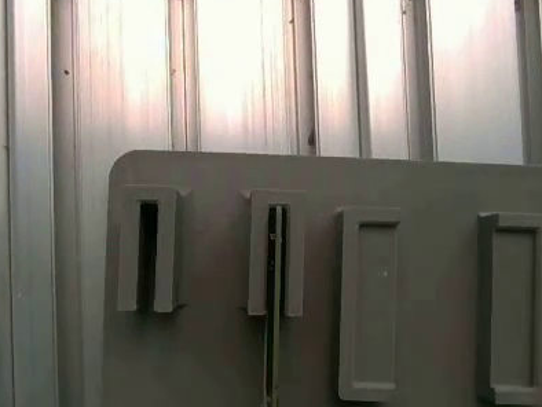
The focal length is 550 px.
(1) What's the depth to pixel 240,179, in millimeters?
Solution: 176 millimeters.
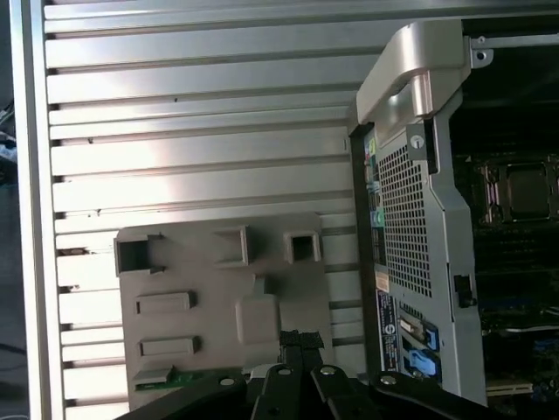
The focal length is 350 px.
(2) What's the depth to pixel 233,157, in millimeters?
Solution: 377 millimeters.
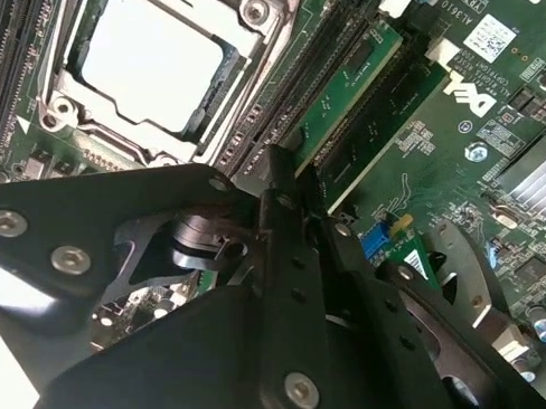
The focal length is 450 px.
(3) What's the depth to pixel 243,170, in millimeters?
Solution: 182 millimeters.
